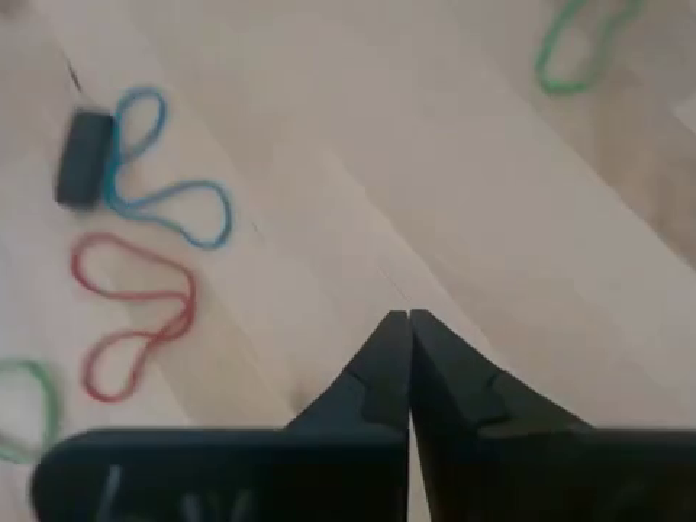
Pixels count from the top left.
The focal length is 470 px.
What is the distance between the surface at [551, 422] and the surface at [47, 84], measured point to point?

about 35 cm

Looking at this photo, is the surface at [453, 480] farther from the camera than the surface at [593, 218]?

no

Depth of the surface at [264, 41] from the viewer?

about 28 cm

